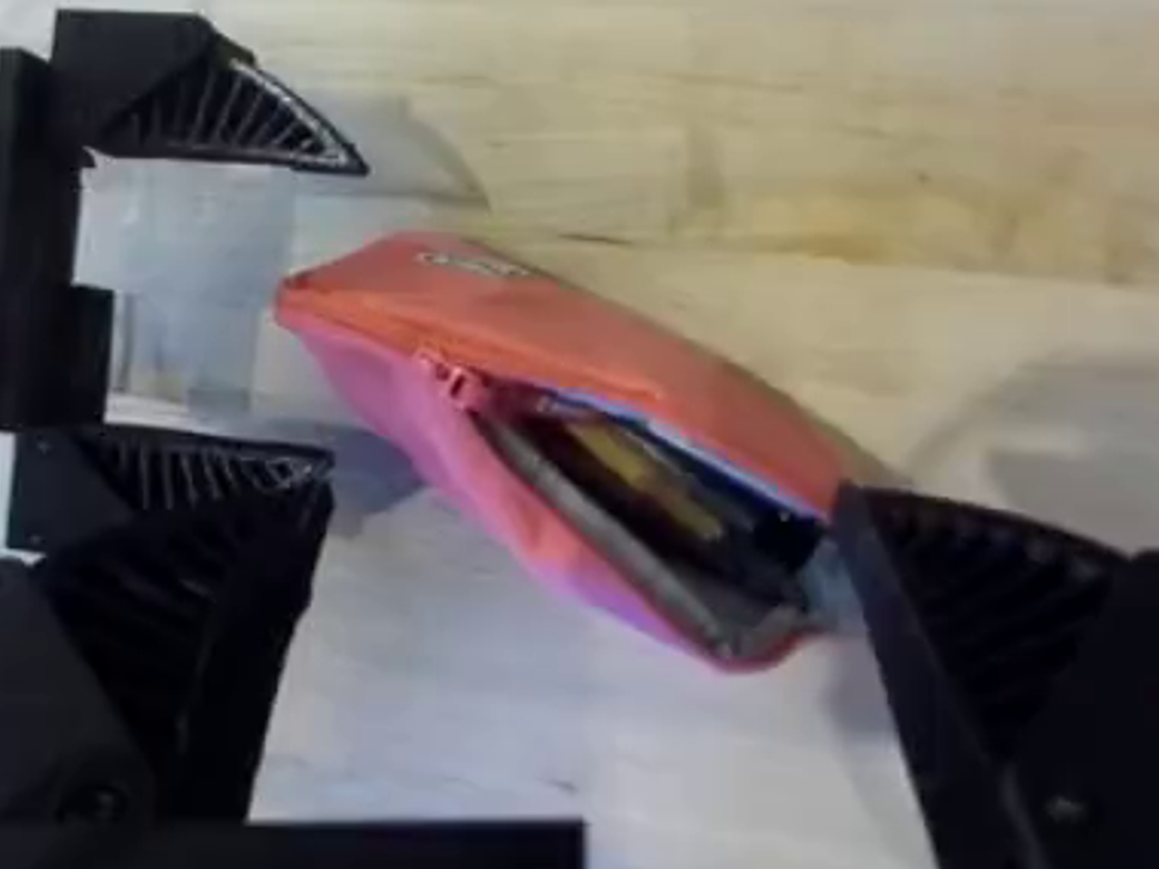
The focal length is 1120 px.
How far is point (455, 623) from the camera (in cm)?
44.7
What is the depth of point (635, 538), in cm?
35.8
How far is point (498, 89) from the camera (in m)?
0.453
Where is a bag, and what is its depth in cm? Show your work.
Pixel: (651, 474)
Edge pixels: (278, 291), (808, 556)
Apparent span = √((808 − 278)² + (556 − 291)²) = 593 px
Real span ≈ 19.8 cm
Distance from the camera = focal length × real span / apparent span = 1120 × 19.8 / 593 = 37.4 cm
